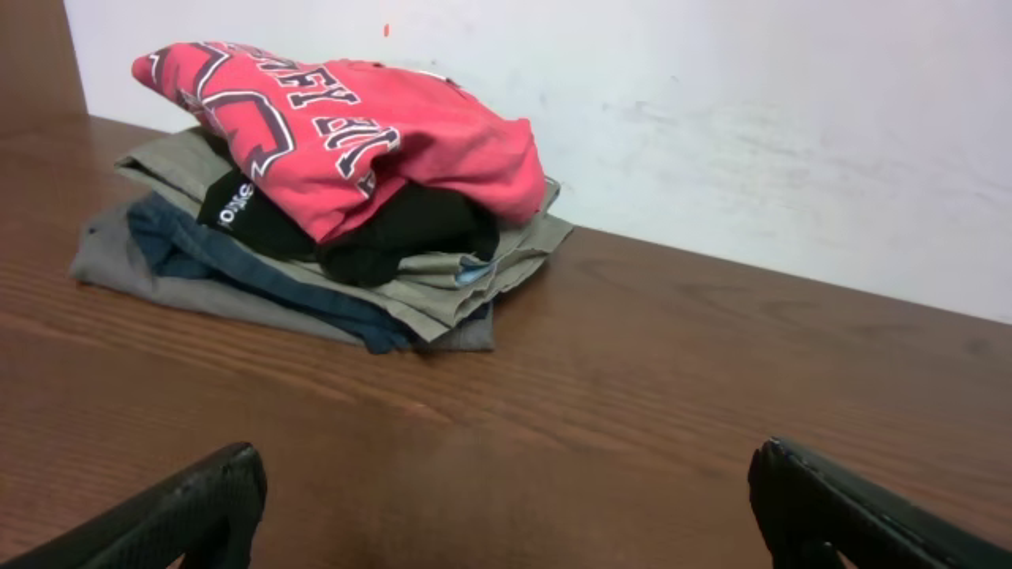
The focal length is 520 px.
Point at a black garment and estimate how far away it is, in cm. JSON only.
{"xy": [430, 220], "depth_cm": 35.1}
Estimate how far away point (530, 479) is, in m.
0.298
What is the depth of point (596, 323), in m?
0.450
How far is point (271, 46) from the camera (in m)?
0.555
